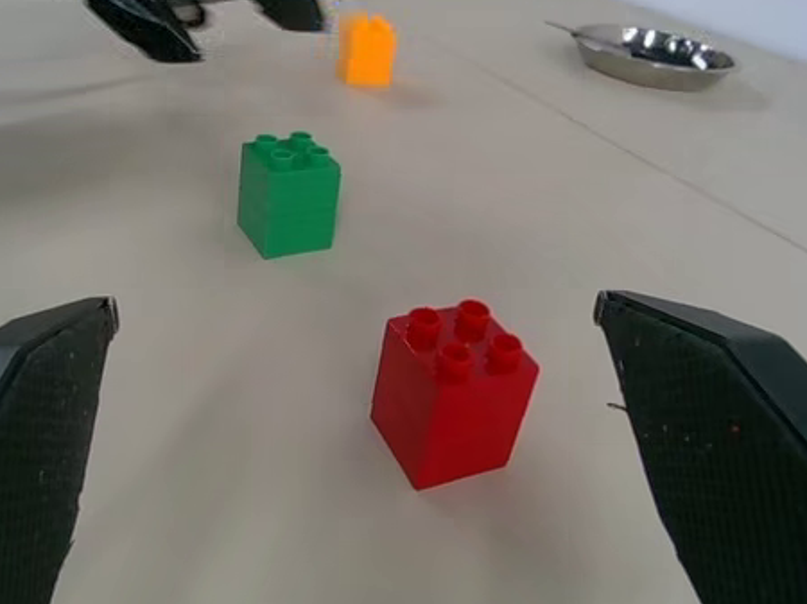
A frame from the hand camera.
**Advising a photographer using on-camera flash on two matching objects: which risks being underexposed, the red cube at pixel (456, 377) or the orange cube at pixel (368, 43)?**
the orange cube

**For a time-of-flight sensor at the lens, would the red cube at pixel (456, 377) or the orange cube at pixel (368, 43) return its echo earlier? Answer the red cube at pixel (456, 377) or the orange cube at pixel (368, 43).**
the red cube

